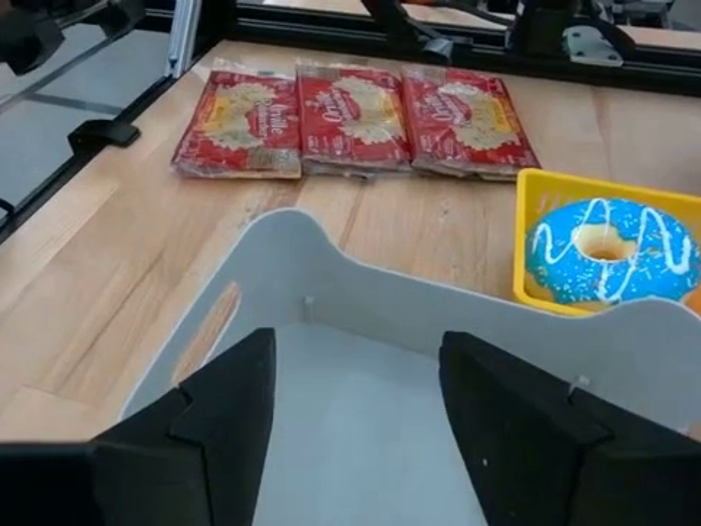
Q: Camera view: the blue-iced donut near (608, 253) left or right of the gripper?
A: right
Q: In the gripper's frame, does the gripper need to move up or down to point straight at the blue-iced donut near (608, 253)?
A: down
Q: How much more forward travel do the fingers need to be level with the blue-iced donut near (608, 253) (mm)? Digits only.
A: 134
